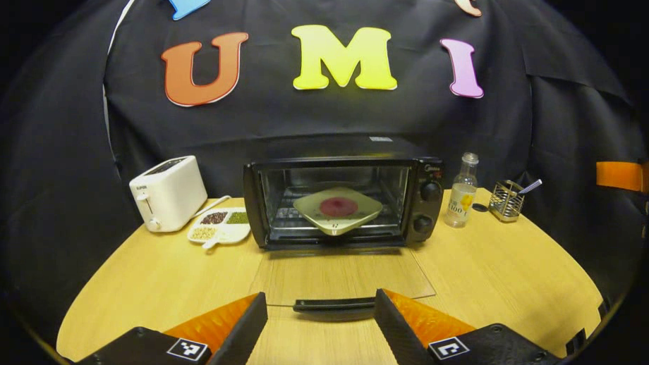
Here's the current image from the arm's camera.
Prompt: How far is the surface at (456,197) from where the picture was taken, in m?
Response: Roughly 0.417 m.

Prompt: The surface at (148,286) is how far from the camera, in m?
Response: Estimated at 0.268 m.

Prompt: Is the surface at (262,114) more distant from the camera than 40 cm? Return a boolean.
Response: true

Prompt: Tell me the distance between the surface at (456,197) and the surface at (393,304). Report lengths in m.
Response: It comes to 0.389 m.

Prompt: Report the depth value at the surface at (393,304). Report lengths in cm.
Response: Maybe 11.1 cm.

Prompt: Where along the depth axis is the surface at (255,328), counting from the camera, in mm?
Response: The camera is 103 mm from the surface at (255,328).

